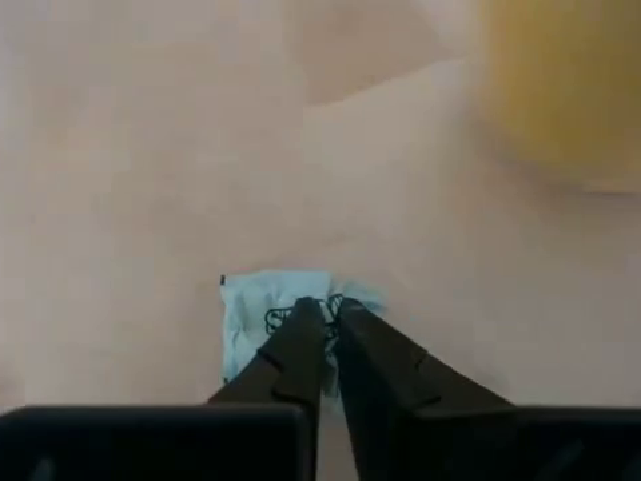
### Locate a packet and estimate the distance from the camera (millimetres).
x=255, y=313, 111 millimeters

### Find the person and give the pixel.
Not in the image

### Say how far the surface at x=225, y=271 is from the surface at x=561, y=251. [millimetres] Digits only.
87

